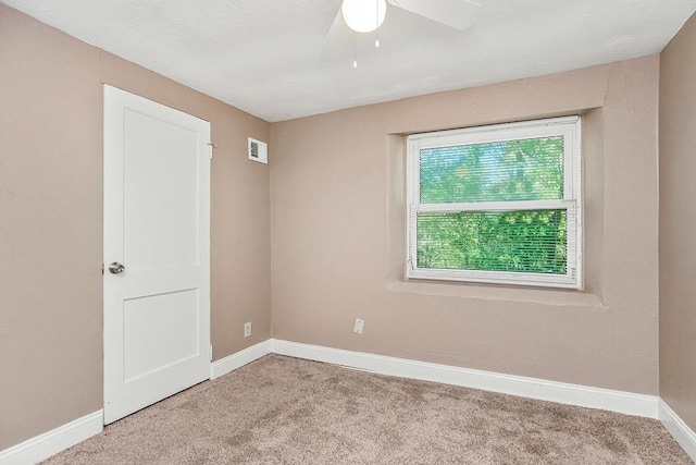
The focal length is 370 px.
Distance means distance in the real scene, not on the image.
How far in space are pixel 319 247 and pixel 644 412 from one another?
250 centimetres

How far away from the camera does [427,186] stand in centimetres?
313

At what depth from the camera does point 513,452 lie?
1.90 meters

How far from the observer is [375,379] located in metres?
2.87

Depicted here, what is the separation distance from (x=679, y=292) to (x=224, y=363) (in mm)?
2999

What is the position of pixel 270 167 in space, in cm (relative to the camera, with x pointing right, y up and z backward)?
(-74, 62, -354)

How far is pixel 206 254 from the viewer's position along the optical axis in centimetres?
283

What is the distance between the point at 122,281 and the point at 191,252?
549 millimetres

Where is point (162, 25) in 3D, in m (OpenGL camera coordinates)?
(-0.94, 1.05, -1.89)

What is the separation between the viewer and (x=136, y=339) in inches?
91.9

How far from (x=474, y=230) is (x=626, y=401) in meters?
1.43

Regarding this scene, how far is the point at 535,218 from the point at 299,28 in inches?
81.0

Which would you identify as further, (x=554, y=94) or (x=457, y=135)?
(x=457, y=135)

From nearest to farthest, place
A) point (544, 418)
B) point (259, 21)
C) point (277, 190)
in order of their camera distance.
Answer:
point (259, 21) < point (544, 418) < point (277, 190)

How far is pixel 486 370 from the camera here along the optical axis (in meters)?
2.69

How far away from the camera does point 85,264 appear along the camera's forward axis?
6.76ft

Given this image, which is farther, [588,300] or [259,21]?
[588,300]

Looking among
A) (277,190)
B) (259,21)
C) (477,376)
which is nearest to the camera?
(259,21)

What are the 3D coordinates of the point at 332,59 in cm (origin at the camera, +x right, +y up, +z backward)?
(-10, 105, -226)

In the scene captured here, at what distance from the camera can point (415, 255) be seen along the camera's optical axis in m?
3.20

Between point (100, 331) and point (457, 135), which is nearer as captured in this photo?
point (100, 331)

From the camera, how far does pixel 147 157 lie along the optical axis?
94.0 inches

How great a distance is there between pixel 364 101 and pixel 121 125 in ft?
5.73
